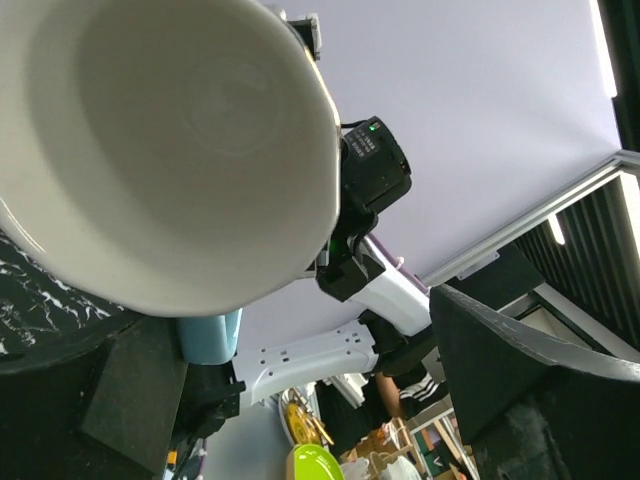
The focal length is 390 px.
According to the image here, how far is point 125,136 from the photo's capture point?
0.103m

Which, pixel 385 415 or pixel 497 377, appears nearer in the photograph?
pixel 497 377

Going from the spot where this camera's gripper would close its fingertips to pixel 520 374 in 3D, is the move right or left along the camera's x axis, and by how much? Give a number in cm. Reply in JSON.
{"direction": "right", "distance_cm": 4.5}

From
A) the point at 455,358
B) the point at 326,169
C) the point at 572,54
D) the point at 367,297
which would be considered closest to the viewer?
the point at 326,169

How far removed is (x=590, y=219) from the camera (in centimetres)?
308.0

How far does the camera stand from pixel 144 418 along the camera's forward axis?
10.0 centimetres

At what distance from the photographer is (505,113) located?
28.23 inches

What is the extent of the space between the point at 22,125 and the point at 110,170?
21mm

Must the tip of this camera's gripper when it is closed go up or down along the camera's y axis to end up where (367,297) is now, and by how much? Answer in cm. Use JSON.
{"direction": "down", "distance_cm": 3.8}

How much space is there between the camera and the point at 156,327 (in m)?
0.107

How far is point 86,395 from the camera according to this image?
0.075 meters

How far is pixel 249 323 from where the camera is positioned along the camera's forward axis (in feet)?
2.760

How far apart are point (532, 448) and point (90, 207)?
0.117m

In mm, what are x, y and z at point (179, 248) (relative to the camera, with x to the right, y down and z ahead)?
(-39, 1, 108)

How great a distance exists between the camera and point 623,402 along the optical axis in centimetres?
5.6

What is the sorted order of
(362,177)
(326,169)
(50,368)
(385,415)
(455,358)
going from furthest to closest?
(385,415) > (362,177) > (455,358) > (326,169) > (50,368)

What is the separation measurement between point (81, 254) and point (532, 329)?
0.115 meters

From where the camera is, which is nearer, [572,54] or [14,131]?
[14,131]

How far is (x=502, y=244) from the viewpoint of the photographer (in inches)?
32.82

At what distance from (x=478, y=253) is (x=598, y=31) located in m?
0.448

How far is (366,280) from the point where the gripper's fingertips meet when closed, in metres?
0.211

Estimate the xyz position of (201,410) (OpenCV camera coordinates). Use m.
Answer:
(-0.141, 0.196, 0.454)

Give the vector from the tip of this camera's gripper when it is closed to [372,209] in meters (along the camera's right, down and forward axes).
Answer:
(0.044, -0.048, 0.176)

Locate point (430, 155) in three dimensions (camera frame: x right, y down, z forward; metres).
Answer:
(0.205, -0.165, 0.730)

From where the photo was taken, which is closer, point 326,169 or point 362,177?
point 326,169

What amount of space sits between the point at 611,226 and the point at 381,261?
10.716 feet

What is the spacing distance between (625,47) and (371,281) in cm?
255.9
